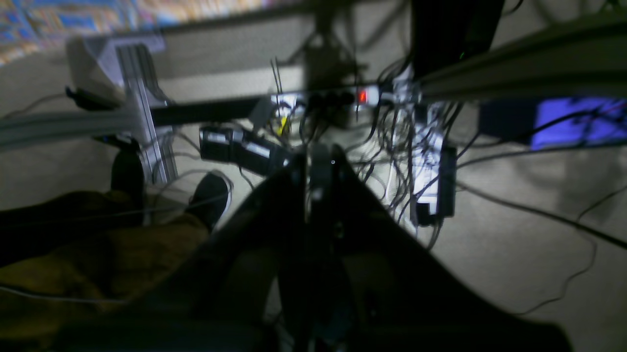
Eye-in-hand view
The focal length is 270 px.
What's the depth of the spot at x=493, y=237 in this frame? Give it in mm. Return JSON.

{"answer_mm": 935}

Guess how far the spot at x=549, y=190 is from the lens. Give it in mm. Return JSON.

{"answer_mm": 863}

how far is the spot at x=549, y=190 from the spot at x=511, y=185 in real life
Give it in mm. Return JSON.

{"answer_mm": 118}

